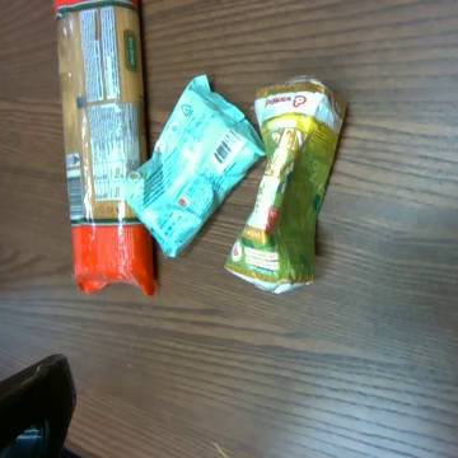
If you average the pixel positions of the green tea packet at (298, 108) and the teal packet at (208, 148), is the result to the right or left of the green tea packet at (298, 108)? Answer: left
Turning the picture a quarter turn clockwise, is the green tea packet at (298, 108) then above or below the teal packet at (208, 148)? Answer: below
